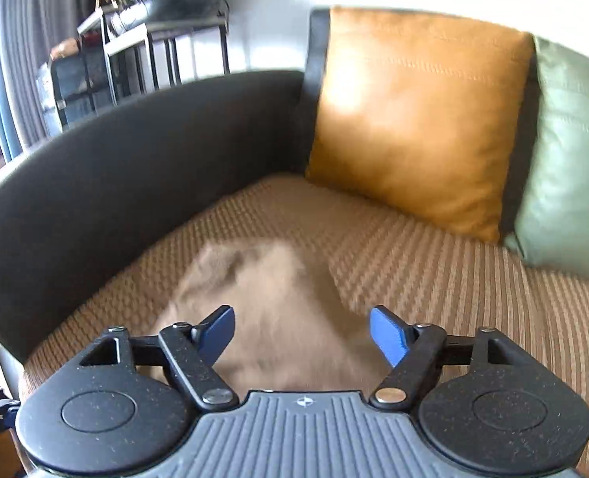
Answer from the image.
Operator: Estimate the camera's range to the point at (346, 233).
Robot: Around 43.5 centimetres.
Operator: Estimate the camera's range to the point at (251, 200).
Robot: Around 52.8 centimetres.
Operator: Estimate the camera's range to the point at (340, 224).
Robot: Around 45.6 centimetres.
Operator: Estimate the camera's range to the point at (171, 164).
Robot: Around 45.0 centimetres.
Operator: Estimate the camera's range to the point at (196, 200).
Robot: Around 49.9 centimetres.
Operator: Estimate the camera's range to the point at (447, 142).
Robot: Around 38.6 centimetres.
